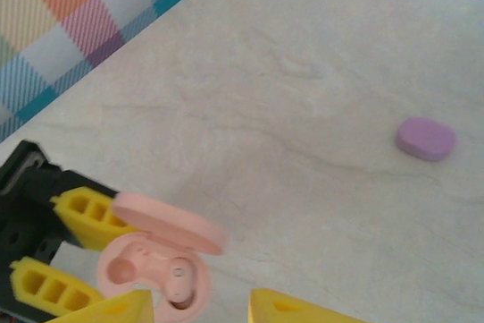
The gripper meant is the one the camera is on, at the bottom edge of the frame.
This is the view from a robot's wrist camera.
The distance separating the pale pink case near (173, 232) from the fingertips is 0.075 meters.
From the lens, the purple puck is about 0.402 meters away.
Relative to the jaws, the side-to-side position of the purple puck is 0.262 meters right.
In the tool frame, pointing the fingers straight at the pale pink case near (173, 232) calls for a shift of 0.012 meters left and 0.025 meters down.
